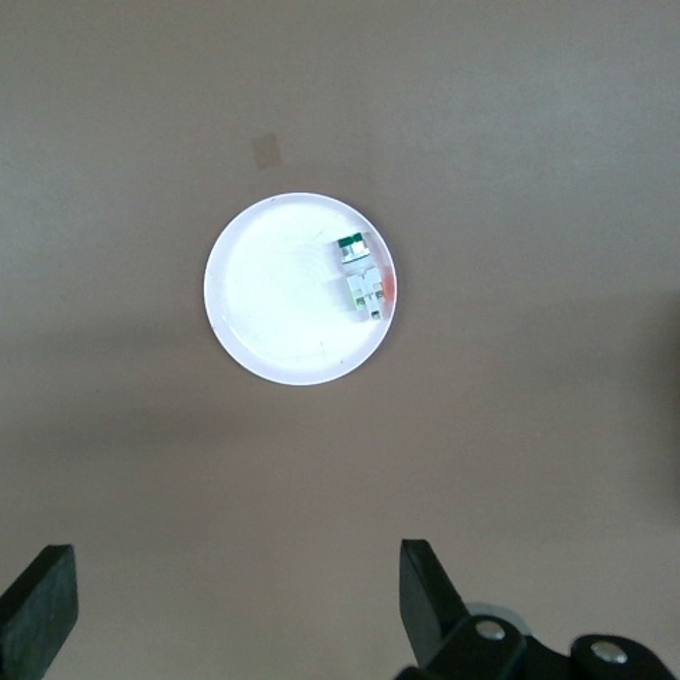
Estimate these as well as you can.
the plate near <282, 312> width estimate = 18 cm
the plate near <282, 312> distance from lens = 54 cm
